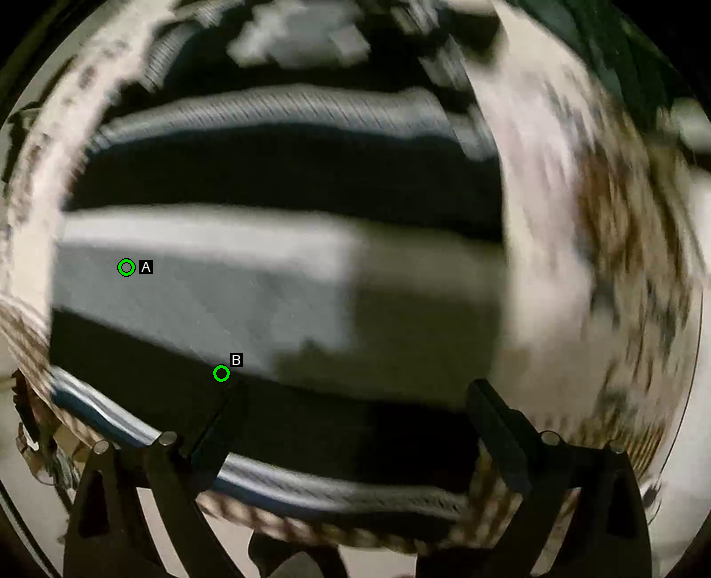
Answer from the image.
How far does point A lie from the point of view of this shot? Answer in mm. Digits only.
192

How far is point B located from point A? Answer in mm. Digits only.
147

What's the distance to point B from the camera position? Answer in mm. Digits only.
189

